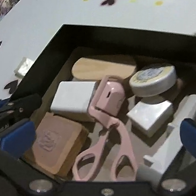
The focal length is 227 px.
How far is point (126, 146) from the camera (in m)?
0.22
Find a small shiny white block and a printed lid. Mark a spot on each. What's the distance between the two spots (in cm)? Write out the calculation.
Small shiny white block: pixel (150, 115), depth: about 22.4 cm
Printed lid: pixel (153, 79), depth: about 22.9 cm
Offset across the image: about 3.7 cm
Depth offset = 22.9 - 22.4 = 0.5 cm
Straight-line distance = sqrt(offset across the image^2 + depth offset^2) = sqrt(3.7^2 + 0.5^2) = 3.7 cm
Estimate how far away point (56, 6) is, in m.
0.49
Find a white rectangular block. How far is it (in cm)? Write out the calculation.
Pixel: (74, 99)
Edges: (71, 118), (74, 81)
Span in pixels = sqrt((74 - 71)^2 + (118 - 81)^2) = 37 px
Actual span: about 4.5 cm
Distance from the camera = focal length * actual span / span in pixels = 227 * 4.5 / 37 = 27.6 cm
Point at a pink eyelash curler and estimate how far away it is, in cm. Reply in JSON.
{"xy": [109, 127], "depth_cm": 23.0}
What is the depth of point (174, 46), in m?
0.24
